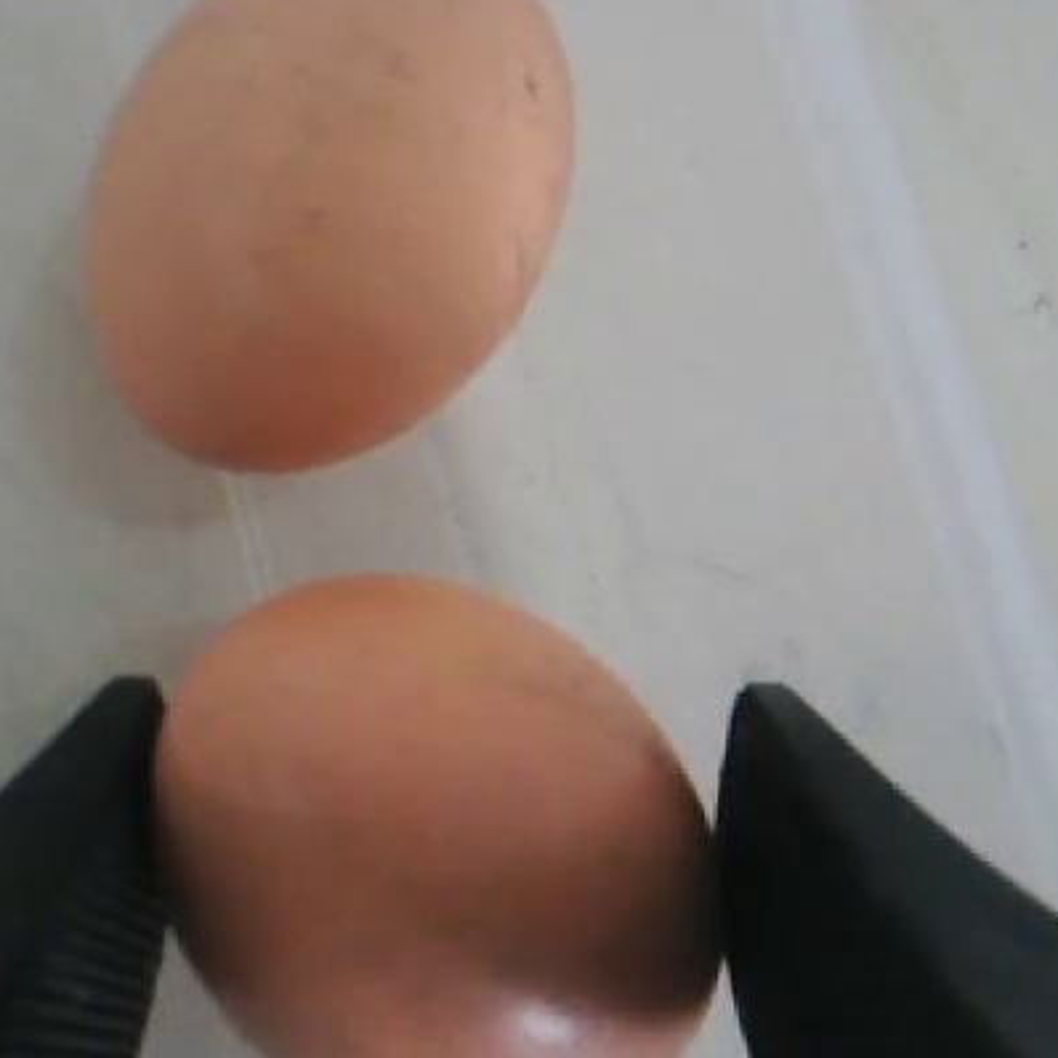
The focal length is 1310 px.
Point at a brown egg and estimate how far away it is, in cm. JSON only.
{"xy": [434, 836], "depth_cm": 9.3}
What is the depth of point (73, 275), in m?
0.136
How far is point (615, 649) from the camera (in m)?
0.155
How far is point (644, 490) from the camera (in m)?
0.162
